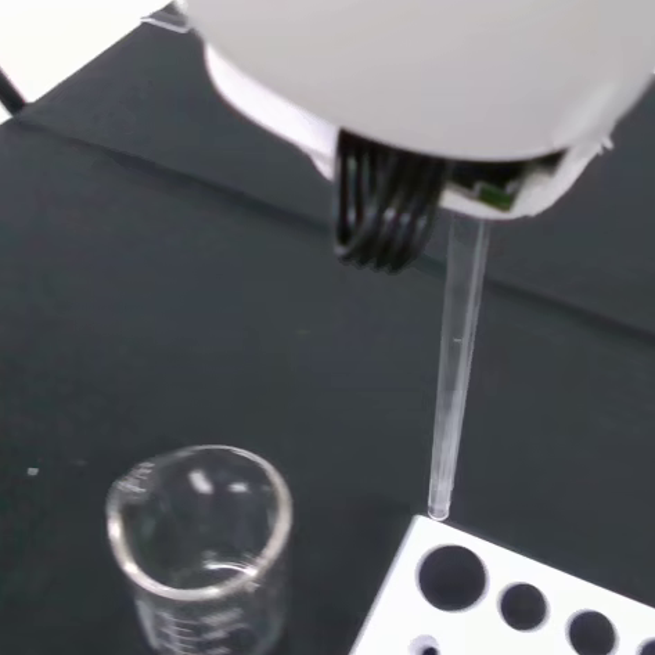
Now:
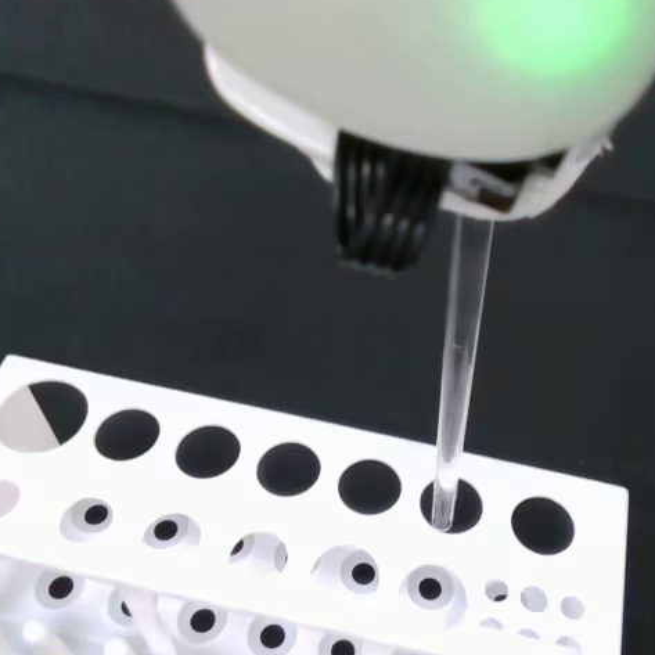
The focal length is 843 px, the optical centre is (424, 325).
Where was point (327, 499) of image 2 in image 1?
out of view
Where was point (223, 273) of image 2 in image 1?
[527, 436]
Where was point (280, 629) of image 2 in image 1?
out of view
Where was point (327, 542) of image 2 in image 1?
out of view
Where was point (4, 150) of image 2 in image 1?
[337, 295]
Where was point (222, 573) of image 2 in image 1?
out of view
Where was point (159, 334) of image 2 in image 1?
[475, 488]
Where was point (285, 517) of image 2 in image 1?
out of view
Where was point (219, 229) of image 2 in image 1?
[520, 393]
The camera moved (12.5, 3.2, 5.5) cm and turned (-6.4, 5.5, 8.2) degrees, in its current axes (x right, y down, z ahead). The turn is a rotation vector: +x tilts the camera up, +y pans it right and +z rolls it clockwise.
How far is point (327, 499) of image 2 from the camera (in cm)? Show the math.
In image 1: out of view, so can't triangulate
Depth by eye ≈ 28.8 cm
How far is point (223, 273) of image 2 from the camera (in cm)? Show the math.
In image 1: (527, 436)
Lens distortion: small
Corrected for the turn = (527, 436) rotated by (6.4, -5.5, -8.2) degrees = (453, 331)
Shift in x = 453 − 223 = 230 px
Pixels from centre = 453 − 424 = 29 px
Depth = (focal length × move right − pixels from centre × move ahead) ÷ shift = (843 × 12.5 − 29 × 5.5) ÷ 230 = (10537.5 − 159.5) ÷ 230 = 10378 ÷ 230 = 45.1 cm
